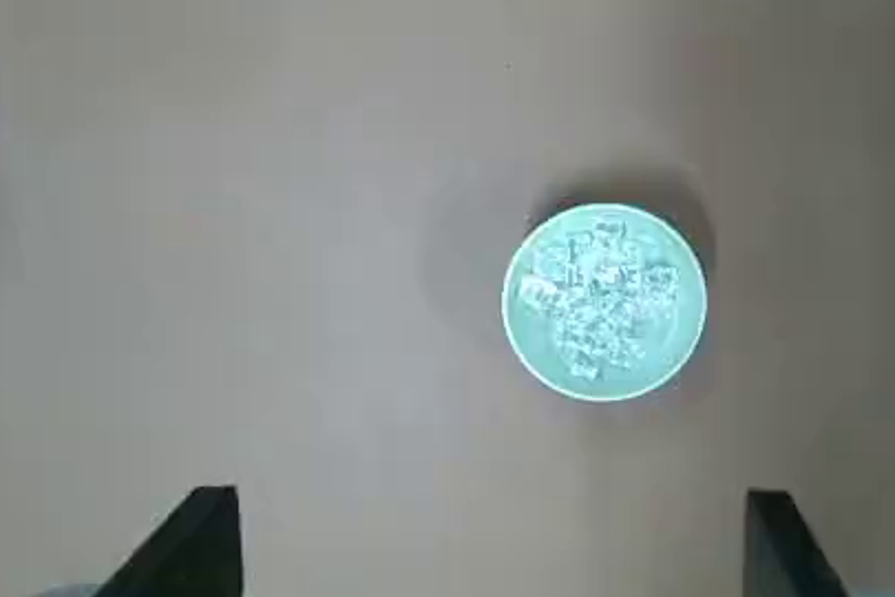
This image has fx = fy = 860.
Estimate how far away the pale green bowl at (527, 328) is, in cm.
57.8
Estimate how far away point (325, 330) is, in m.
0.629
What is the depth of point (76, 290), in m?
0.627
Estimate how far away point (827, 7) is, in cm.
58.8
